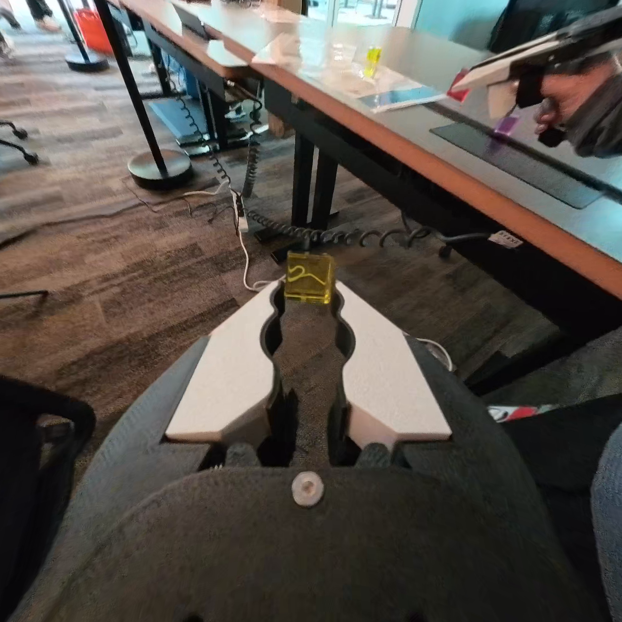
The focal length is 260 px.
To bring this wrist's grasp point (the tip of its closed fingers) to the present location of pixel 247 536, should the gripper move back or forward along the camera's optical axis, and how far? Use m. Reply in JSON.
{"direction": "back", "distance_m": 0.108}

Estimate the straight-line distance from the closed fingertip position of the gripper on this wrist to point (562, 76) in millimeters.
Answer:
390

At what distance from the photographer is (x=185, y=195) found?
1.642 meters

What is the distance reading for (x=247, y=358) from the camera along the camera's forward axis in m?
0.084

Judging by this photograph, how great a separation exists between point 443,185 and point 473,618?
0.463 meters

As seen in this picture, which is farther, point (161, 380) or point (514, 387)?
point (514, 387)

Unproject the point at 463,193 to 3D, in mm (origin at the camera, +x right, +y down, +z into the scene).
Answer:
(221, -170, 377)

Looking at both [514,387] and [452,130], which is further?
[514,387]

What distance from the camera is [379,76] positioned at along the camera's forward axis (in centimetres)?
59.6

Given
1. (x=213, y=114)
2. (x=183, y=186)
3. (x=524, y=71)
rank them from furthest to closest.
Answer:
(x=213, y=114) > (x=183, y=186) > (x=524, y=71)

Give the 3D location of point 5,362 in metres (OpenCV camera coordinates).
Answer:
(-1.133, 0.192, 0.970)

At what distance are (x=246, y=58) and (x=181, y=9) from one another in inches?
23.22

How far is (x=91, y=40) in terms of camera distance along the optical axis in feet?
9.576

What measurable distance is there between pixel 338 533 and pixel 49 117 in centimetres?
328.1

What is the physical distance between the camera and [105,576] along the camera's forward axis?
0.040 meters

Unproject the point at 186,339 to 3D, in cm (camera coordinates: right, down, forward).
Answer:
(-51.9, 12.1, 108.7)

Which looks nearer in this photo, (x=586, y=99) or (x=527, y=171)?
(x=586, y=99)

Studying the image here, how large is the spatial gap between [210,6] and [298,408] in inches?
76.03

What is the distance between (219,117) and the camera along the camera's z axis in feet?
6.049

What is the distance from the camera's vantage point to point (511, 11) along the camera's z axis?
3.651 feet

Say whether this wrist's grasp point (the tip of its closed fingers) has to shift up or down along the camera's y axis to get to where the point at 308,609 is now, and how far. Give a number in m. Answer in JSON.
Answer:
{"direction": "down", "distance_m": 0.058}

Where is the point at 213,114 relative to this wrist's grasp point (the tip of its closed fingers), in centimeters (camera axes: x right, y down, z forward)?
(-67.6, -135.0, 166.0)

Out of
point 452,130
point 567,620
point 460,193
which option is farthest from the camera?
point 452,130

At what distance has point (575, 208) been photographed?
33.9 cm

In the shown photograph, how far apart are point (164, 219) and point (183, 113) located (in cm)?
137.6

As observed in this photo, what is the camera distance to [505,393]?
1076 millimetres

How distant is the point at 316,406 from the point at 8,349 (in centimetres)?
119.6
